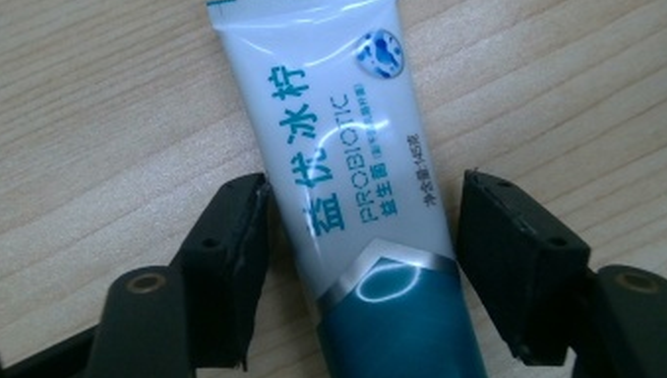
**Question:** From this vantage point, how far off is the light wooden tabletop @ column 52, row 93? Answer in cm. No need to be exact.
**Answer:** ~11 cm

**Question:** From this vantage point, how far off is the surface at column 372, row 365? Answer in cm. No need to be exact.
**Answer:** ~9 cm

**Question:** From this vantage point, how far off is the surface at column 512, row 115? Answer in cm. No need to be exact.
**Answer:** ~11 cm

